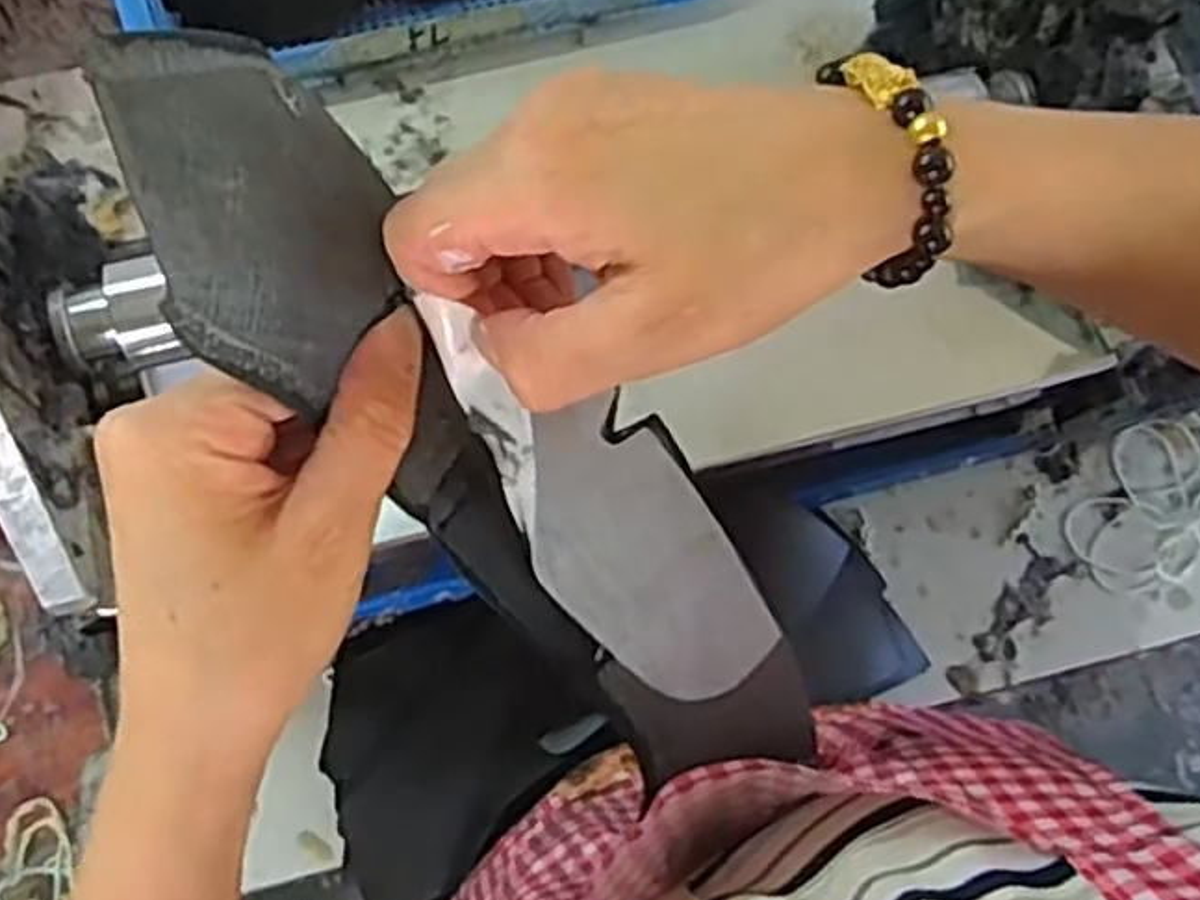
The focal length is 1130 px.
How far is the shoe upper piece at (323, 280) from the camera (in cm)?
29.6
